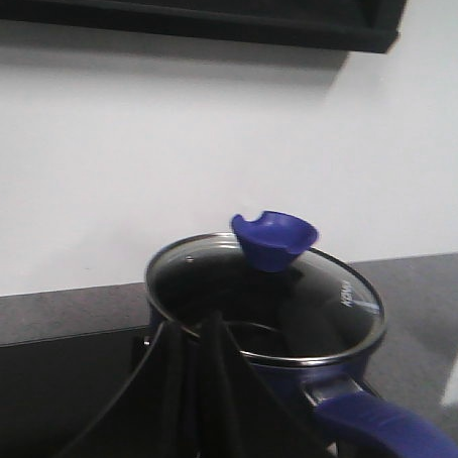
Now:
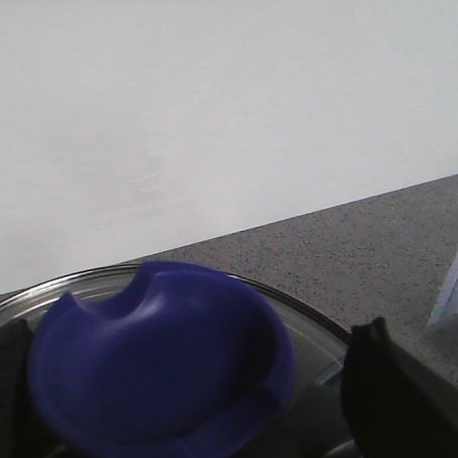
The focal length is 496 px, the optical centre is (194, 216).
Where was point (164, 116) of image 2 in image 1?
[254, 181]
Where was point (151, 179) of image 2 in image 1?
hidden
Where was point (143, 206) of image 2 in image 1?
hidden
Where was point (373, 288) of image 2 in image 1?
[388, 310]
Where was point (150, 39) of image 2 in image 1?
[251, 135]
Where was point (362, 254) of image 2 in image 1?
[383, 290]
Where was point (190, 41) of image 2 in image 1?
[274, 137]
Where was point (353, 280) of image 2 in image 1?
hidden
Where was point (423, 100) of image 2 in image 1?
[435, 190]
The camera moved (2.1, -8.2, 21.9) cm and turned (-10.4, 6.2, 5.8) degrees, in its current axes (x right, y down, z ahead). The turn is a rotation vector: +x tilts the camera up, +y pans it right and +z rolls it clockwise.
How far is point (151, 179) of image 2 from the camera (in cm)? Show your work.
Same point in image 1: hidden, so can't triangulate
Estimated depth ≈ 41.8 cm
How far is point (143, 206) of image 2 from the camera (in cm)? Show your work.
Same point in image 1: hidden, so can't triangulate
Estimated depth ≈ 42.9 cm
